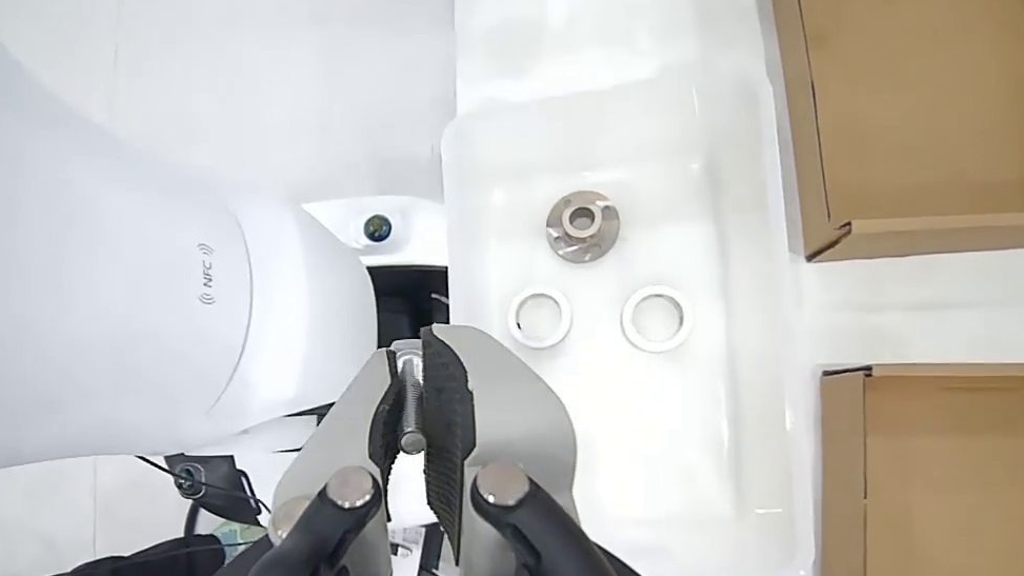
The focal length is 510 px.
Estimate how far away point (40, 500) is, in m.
1.490
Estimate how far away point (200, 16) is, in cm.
132.9
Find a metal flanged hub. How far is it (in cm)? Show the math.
Position in the image: (581, 221)
Opposite edges: (546, 227), (619, 227)
Span in the image = 619 - 546 = 73 px
Real span ≈ 5.6 cm
Depth = focal length × real span / span in the image = 510 × 5.6 / 73 = 39.1 cm
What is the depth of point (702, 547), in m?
0.364
